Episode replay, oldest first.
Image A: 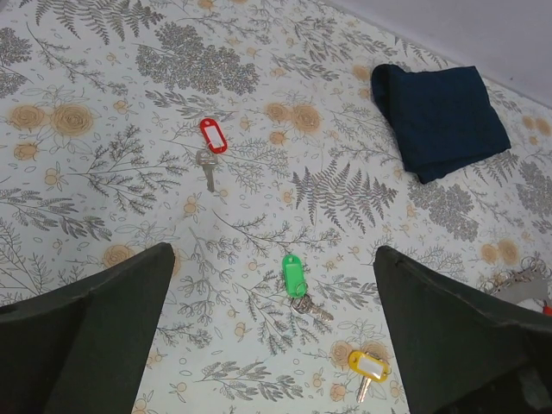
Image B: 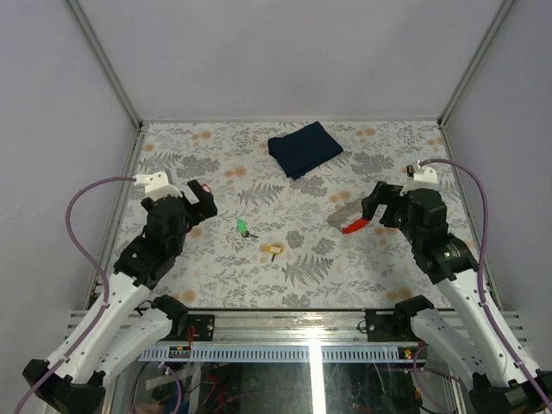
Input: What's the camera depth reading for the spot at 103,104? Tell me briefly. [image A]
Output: Looks like 372 millimeters.
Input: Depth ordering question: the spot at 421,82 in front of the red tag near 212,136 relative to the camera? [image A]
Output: no
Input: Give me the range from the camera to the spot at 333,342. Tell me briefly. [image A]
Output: The camera is 373 millimeters from the spot at 333,342.
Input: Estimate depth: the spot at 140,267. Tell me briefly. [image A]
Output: Depth: 117 millimeters.
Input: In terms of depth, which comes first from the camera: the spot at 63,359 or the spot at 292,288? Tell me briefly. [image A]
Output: The nearer one is the spot at 63,359.
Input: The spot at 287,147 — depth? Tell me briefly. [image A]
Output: Roughly 432 millimeters from the viewpoint.
